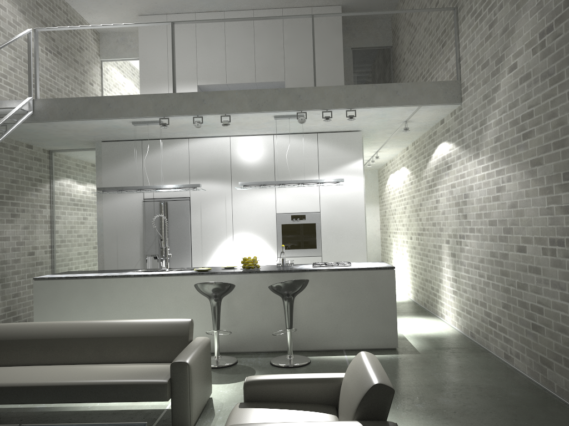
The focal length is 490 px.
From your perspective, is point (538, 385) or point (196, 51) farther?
point (196, 51)

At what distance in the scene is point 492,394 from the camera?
4221mm

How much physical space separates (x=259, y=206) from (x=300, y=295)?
91.4 inches

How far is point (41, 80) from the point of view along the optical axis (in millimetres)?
8491

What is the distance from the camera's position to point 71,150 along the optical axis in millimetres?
8668

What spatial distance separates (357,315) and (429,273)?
2.83m

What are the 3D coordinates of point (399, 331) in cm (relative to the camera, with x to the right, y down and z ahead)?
(160, 164, 682)

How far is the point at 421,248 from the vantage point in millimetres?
8740

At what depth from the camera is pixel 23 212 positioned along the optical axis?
7798 millimetres

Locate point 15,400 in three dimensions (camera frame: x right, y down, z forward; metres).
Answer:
(-1.95, 1.36, 3.57)

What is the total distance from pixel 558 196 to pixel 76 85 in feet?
29.4

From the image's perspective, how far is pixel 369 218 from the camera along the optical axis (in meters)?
13.4

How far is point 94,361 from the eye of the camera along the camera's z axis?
420 centimetres

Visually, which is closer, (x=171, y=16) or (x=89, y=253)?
(x=89, y=253)

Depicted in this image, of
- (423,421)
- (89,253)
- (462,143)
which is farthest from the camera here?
(89,253)

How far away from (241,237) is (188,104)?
7.81 feet

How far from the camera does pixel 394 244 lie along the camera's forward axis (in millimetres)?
11393

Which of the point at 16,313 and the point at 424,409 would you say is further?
the point at 16,313

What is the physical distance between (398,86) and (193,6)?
549 centimetres

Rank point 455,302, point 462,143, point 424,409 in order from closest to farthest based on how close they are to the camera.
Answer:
point 424,409 → point 462,143 → point 455,302

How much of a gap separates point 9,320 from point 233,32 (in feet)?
22.1

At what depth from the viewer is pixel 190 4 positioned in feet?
32.1

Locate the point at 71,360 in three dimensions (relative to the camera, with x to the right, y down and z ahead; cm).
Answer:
(-181, 126, 421)
